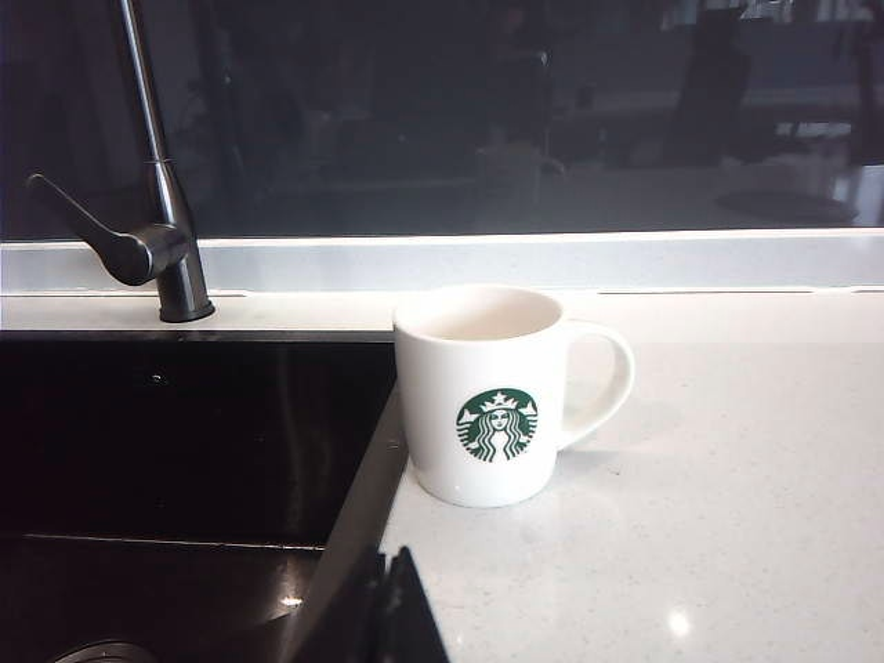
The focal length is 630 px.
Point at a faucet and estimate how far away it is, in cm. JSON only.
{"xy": [160, 252], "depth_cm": 52.8}
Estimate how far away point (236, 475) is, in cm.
55.2
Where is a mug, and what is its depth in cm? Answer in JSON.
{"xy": [479, 348], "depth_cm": 25.2}
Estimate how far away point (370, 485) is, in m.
0.326
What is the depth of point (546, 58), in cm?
55.9
